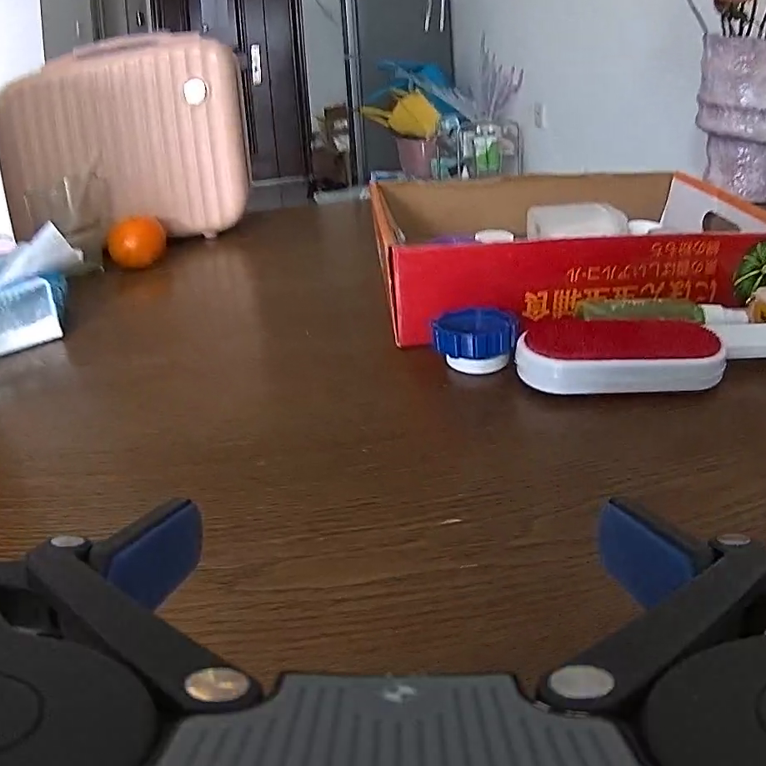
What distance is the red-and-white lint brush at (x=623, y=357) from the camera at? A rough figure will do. approx. 34 centimetres
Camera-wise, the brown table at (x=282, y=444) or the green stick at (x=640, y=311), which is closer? the brown table
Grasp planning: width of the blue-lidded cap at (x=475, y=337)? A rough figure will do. approx. 5 centimetres
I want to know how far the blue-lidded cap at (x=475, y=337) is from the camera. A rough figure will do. approx. 37 centimetres
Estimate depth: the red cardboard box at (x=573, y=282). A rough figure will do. approx. 41 centimetres
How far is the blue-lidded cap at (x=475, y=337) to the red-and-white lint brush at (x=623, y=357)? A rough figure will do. approx. 9 centimetres
